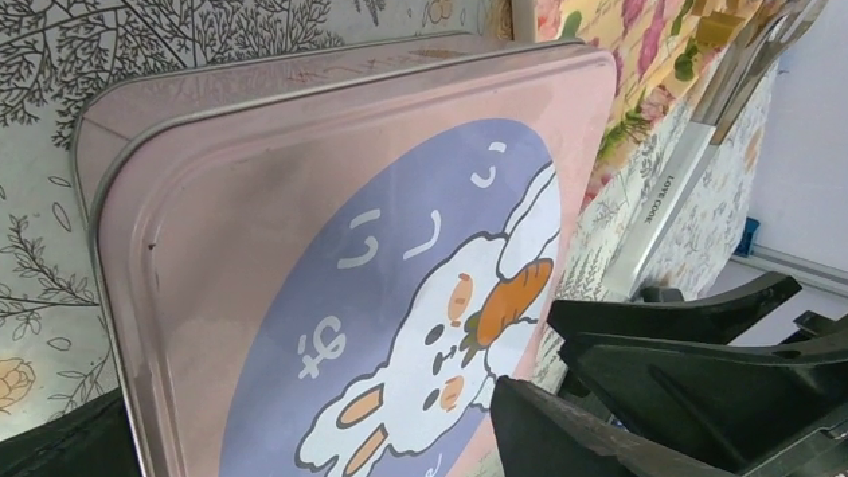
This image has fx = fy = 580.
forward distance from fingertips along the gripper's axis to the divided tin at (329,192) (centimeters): 1.5
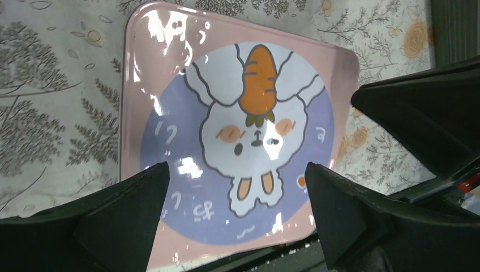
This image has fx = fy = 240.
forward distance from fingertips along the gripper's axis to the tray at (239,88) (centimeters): 5.2
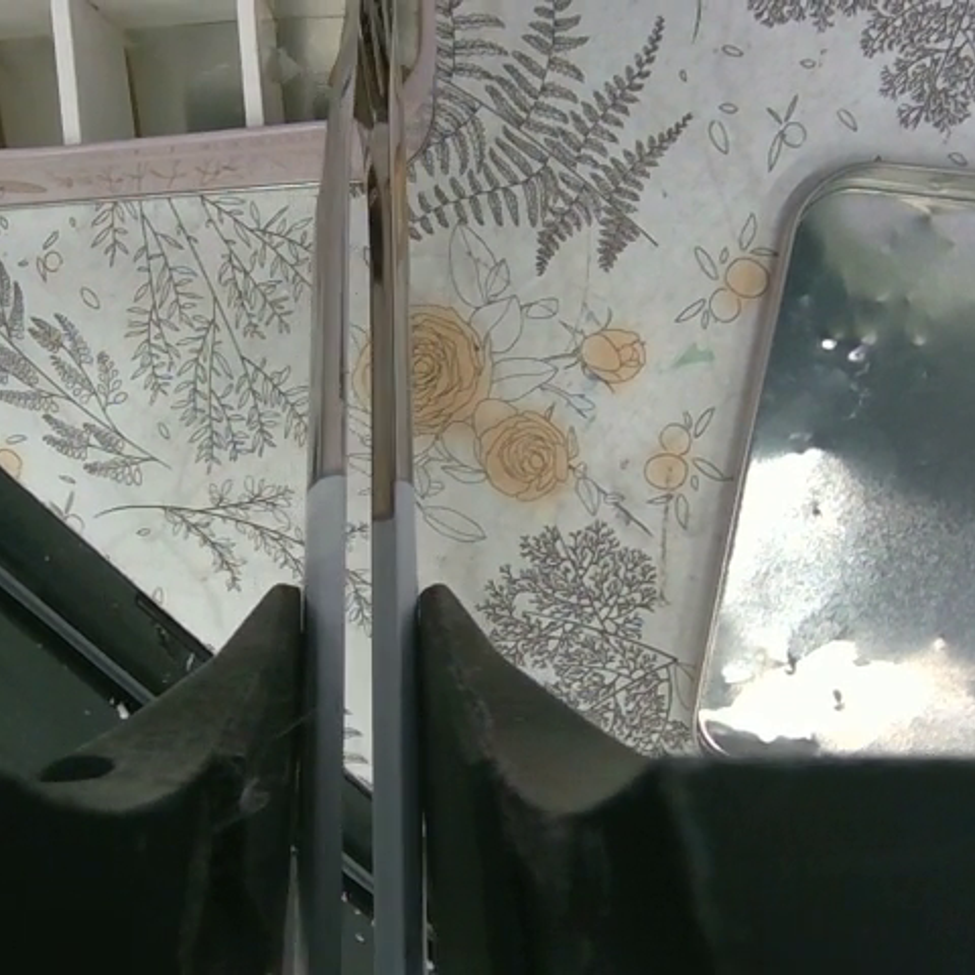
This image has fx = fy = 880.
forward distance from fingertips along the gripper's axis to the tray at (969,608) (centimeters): 6.2
